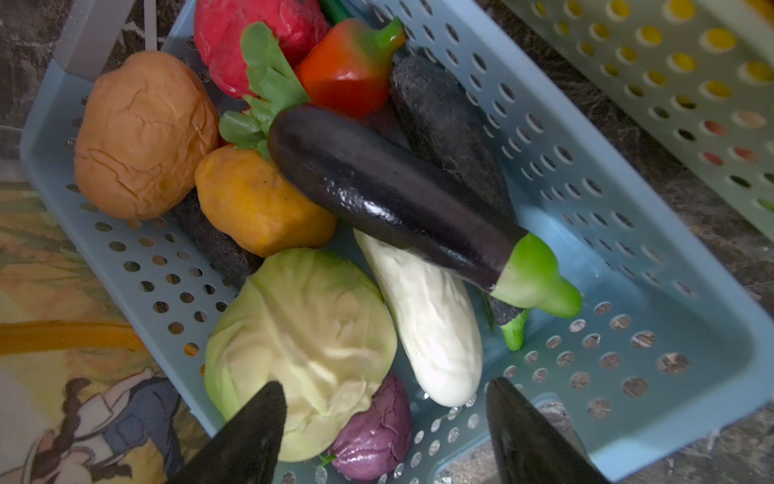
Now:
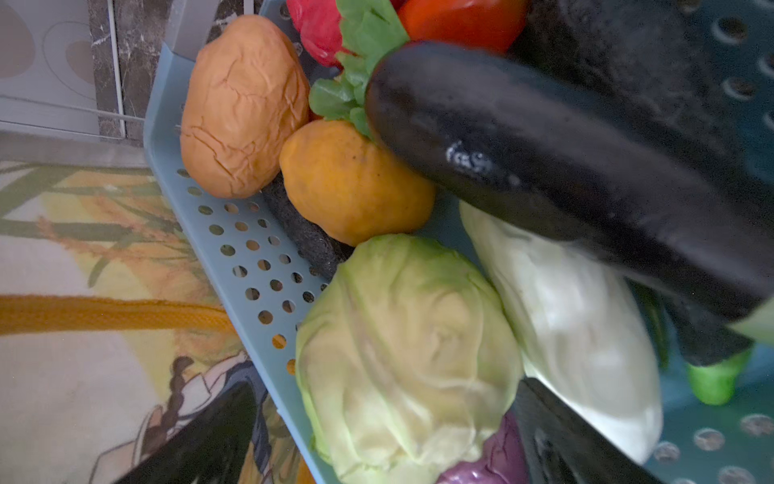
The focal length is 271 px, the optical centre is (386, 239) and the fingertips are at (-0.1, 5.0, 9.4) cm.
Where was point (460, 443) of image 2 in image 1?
[356, 393]
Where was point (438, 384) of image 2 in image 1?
[340, 355]
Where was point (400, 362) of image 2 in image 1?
[313, 344]
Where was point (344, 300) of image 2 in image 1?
[263, 304]
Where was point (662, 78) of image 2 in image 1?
[457, 147]
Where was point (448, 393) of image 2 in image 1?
[347, 360]
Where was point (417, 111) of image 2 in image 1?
[305, 156]
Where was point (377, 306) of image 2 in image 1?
[292, 306]
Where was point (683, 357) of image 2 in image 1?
[496, 321]
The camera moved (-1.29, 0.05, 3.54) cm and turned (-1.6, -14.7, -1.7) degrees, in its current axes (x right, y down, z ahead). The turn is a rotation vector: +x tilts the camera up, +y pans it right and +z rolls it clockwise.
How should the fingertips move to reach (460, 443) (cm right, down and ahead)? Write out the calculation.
Same point in image 1: (356, 393)
Lens distortion: small
Corrected for the turn = (356, 393) rotated by (1.6, 14.7, 1.7) degrees = (421, 384)
Disparity in y = 384 - 443 = -59 px
Pixels from centre = 384 - 239 = 145 px
Depth = (focal length * move down - pixels from centre * move ahead) / disparity = (271 * 0.05 - 145 * 3.54) / (-59) = (13.55 - 513.3) / (-59) = -499.75 / (-59) = 8.5 cm
Right of the camera: about 2.3 cm
Down from the camera: about 6.0 cm
Offset = (right, down, depth) - fingertips = (2.3, 6.0, 8.5) - (-0.1, 5.0, 9.4) = (2.4, 1.0, -0.9) cm
Would the fingertips close on that exact spot? maybe
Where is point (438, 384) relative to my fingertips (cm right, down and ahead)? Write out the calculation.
Same point in image 1: (340, 355)
Lens distortion: small
Corrected for the turn = (340, 355) rotated by (1.6, 14.7, 1.7) degrees = (407, 344)
Disparity in y = 344 - 384 = -40 px
Pixels from centre = 344 - 239 = 105 px
Depth = (focal length * move down - pixels from centre * move ahead) / disparity = (271 * 0.05 - 105 * 3.54) / (-40) = (13.55 - 371.7) / (-40) = -358.15 / (-40) = 9.0 cm
Right of the camera: about 1.7 cm
Down from the camera: about 4.5 cm
Offset = (right, down, depth) - fingertips = (1.7, 4.5, 9.0) - (-0.1, 5.0, 9.4) = (1.8, -0.5, -0.4) cm
Would the fingertips close on that exact spot? yes
